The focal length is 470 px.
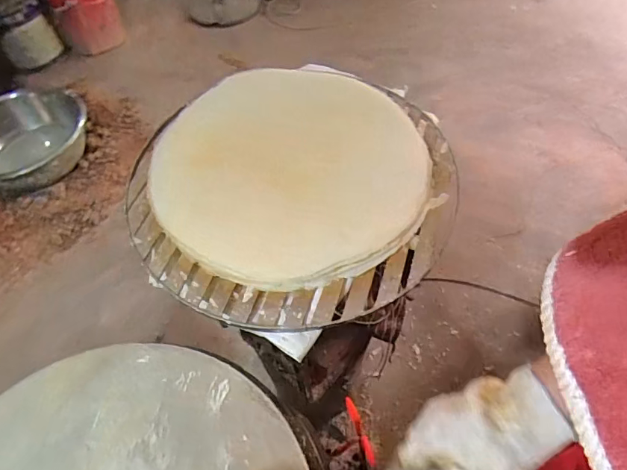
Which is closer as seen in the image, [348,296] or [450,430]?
[450,430]

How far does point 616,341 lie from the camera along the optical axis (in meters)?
0.211

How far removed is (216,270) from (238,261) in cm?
3.0

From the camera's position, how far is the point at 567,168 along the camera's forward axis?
6.153 ft

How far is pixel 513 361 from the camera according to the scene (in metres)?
1.382

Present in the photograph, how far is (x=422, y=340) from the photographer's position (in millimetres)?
1449

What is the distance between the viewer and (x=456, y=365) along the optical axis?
1.372 meters

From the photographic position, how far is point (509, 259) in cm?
160.3

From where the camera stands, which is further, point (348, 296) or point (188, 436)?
point (348, 296)

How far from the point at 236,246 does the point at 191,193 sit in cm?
11.2

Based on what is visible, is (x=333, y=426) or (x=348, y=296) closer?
(x=348, y=296)

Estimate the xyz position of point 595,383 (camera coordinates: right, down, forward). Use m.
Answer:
(0.134, 0.071, 0.224)

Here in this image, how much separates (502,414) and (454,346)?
1080 millimetres

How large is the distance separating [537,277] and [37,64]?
2.568m

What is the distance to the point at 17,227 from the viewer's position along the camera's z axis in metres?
1.805

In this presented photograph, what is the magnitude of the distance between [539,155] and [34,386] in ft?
6.494

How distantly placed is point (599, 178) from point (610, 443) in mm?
1894

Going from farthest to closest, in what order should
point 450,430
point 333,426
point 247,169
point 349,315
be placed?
point 333,426
point 247,169
point 349,315
point 450,430

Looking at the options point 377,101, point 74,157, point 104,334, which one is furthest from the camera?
point 74,157

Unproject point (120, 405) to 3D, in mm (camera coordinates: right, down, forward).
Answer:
(-189, 167, 461)

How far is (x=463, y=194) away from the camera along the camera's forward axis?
6.077 ft

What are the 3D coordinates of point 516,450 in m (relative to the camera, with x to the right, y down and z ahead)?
(0.152, 0.161, 0.352)

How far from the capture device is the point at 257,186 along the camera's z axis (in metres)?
0.648
